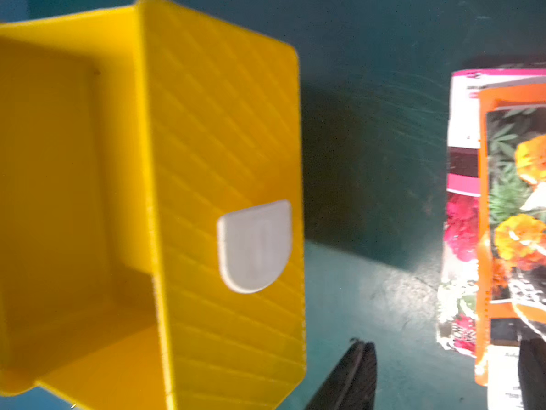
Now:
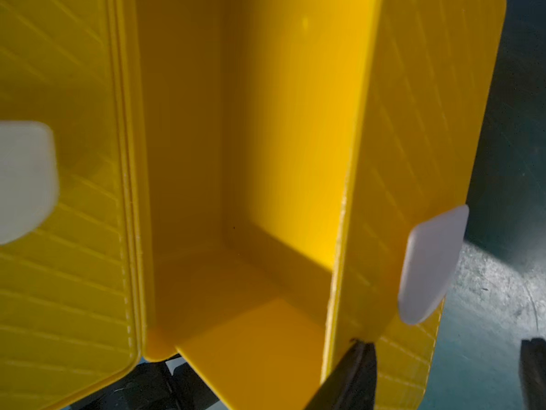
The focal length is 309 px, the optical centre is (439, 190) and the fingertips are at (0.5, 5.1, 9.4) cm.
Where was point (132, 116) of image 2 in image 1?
out of view
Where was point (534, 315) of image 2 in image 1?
[383, 295]
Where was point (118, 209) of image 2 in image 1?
out of view
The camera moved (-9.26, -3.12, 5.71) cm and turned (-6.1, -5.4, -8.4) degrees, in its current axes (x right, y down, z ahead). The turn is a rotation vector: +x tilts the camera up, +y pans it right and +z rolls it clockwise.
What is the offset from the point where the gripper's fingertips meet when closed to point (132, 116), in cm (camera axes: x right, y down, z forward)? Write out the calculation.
In image 1: out of view, so can't triangulate
Estimated depth ≈ 12.3 cm
Right of the camera ≈ -12.3 cm
Down from the camera ≈ -2.7 cm
Offset = (right, down, depth) − fingertips = (-12.3, -2.7, 12.3) − (0.5, 5.1, 9.4) = (-12.8, -7.8, 2.9) cm
Between the fingers? no
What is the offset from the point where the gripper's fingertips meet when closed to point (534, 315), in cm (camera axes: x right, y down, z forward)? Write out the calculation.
In image 1: (383, 295)
Lens distortion: small
With the camera's turn undone = (383, 295) rotated by (6.1, 5.4, 8.4) degrees = (402, 252)
Shift in x = 402 − 534 = -132 px
Pixels from centre = 402 − 439 = -37 px
Depth = (focal length × move right − pixels from centre × move ahead) ÷ shift = (309 × (-9.26) − (-37) × 5.71) ÷ (-132) = (-2861.34 − (-211.27)) ÷ (-132) = -2650.07 ÷ (-132) = 20.1 cm
Right of the camera ≈ 6.2 cm
Down from the camera ≈ 7.6 cm
Offset = (right, down, depth) − fingertips = (6.2, 7.6, 20.1) − (0.5, 5.1, 9.4) = (5.7, 2.5, 10.7) cm
Between the fingers? no
